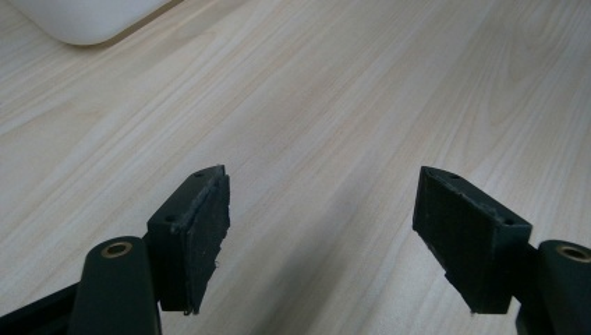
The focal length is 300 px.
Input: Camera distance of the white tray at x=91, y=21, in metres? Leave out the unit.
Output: 0.162
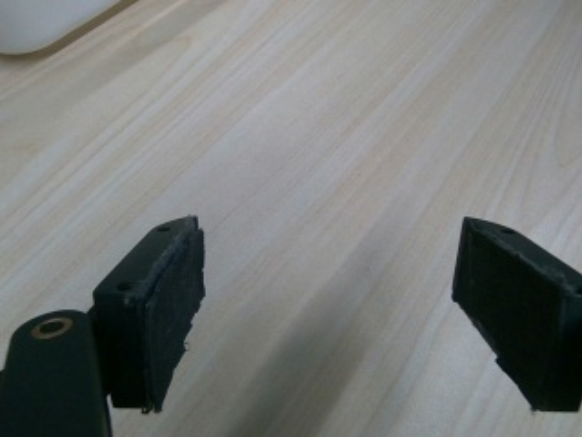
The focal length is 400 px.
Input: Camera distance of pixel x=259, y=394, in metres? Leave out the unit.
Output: 0.126
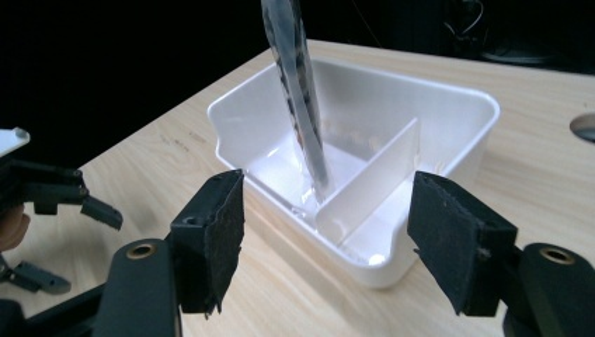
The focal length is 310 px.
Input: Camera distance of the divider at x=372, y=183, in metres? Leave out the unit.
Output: 0.246
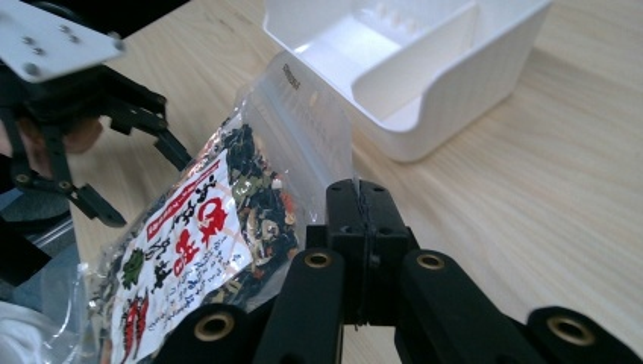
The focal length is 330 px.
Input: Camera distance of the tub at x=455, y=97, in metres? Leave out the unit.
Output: 0.216
